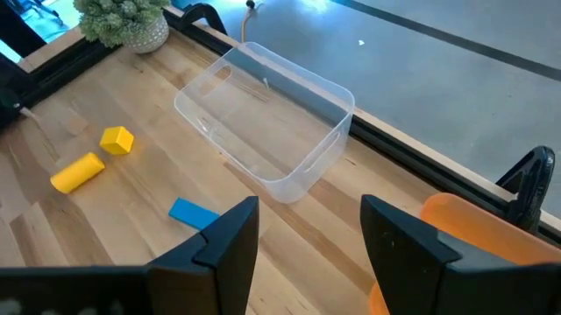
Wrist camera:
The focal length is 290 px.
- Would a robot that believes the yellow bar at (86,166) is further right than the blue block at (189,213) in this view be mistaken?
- Yes.
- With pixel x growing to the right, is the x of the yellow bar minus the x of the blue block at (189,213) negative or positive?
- Negative.
